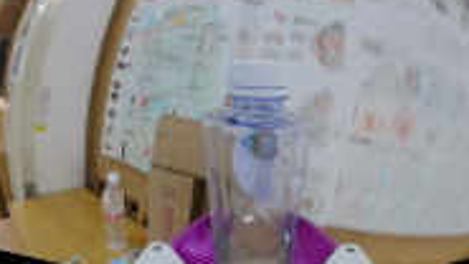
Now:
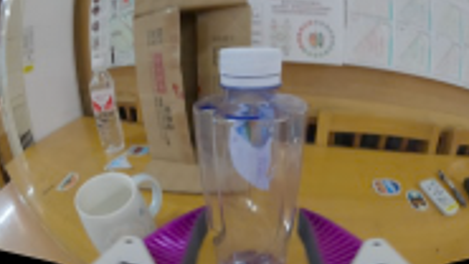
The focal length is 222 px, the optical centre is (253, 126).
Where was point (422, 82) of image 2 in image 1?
[394, 237]
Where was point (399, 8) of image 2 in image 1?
[390, 177]
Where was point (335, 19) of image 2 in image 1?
[328, 187]
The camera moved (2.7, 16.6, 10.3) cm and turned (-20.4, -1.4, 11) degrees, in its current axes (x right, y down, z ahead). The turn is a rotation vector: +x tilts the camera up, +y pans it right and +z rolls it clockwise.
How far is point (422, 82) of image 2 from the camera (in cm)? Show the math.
In image 1: (394, 237)
Lens distortion: too large to triangulate
Depth: about 44.2 cm
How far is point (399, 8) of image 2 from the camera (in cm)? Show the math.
In image 1: (390, 177)
Lens distortion: too large to triangulate
Depth: about 38.4 cm
